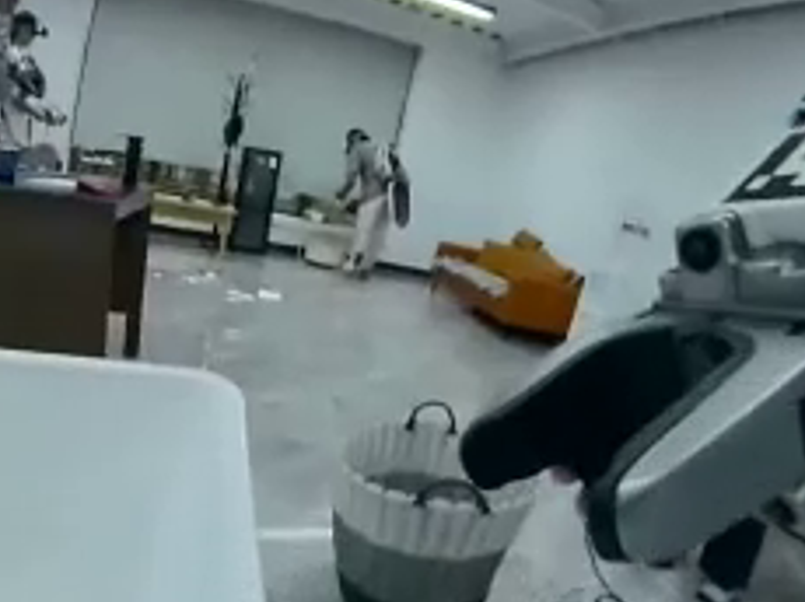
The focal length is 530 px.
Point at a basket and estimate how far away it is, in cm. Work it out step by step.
Location: (421, 547)
Edge pixels: (336, 495), (498, 562)
Size in pixels = √((498 - 336)² + (562 - 495)²) = 175 px
Actual size ≈ 35.9 cm
Distance = focal length · actual size / size in pixels = 530 · 35.9 / 175 = 108.7 cm
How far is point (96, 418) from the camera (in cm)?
78.7
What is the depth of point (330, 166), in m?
5.158
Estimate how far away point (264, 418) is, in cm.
204.5
